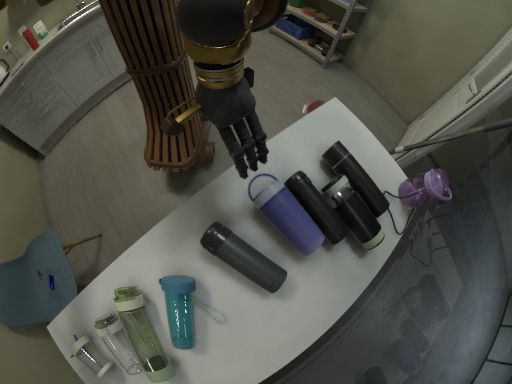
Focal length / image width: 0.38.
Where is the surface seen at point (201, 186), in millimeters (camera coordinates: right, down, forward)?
(-358, -36, 1243)

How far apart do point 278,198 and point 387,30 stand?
2130 millimetres

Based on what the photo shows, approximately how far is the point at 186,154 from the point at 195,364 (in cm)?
92.4

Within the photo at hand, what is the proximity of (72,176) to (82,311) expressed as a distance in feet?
4.722

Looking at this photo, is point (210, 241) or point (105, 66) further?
point (105, 66)

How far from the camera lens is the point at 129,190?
1181 millimetres

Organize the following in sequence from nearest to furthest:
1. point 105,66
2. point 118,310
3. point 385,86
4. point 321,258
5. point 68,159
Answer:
point 118,310, point 321,258, point 105,66, point 68,159, point 385,86

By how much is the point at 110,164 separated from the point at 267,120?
129.5 cm

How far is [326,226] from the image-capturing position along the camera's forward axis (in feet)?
1.393

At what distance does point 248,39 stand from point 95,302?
0.671 meters

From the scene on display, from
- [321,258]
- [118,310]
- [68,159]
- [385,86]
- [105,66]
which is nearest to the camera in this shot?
[118,310]

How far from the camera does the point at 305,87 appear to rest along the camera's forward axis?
5.230 feet

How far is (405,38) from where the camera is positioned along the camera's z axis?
1020 millimetres

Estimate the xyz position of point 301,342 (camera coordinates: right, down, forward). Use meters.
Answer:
(0.117, 0.386, 0.384)

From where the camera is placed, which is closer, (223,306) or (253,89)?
(223,306)

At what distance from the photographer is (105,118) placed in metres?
1.325

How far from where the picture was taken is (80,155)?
1.206 m

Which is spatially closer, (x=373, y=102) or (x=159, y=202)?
(x=159, y=202)

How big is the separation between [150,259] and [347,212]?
1.619 feet

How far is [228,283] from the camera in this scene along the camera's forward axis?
1.365 feet

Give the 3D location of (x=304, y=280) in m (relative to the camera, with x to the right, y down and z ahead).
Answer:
(0.119, 0.217, 0.433)

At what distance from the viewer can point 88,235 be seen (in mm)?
1049

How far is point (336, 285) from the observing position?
17.11 inches
